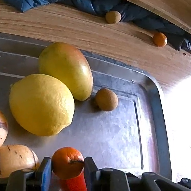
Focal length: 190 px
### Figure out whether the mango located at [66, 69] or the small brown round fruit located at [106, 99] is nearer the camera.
mango

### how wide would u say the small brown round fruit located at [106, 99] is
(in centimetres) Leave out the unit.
3.1

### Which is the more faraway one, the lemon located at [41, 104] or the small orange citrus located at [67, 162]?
lemon

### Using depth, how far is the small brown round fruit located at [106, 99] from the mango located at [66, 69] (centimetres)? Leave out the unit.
6.6

